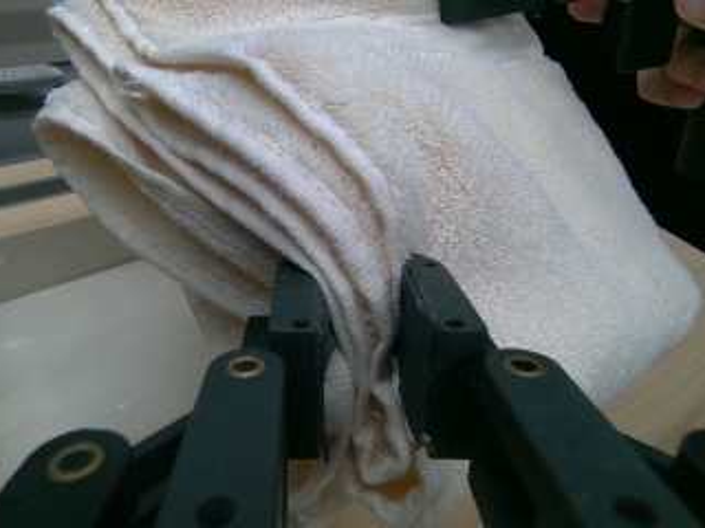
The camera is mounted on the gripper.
**Question:** Point <263, 344> and point <521, 280>: which one is nearer to the camera? Tell me briefly.
**Answer:** Point <263, 344>, it seems.

**Question:** What's the depth of point <217, 392> in this frame? I need it in centimeters. Tell me briefly.
**Answer:** Close to 6.1 cm.

**Question:** depth from camera for point <157, 313>
I need it in centimeters. Tell me briefly.
**Answer:** Close to 33.7 cm.

**Question:** Camera-to-point <388, 190> range? I need it in centimeters. Tell me briefly.
**Answer:** Around 9.6 cm.

**Question:** What's the depth of point <430, 491> in this frame? I need it in centimeters. Answer in a sentence.
**Answer:** The depth is 9.9 cm.

**Question:** Straight-line distance, point <358, 456> to point <521, 280>? I need it in centimeters. Answer in a sentence.
**Answer:** I'd say 6.1 cm.

**Question:** Is point <358, 456> in excess of 5 cm from the lens? True or false?
**Answer:** true

**Question:** Estimate the distance that separates point <157, 313> and point <430, 491>. I need it in centimeters. Answer in a sentence.
**Answer:** My estimate is 28.6 cm.

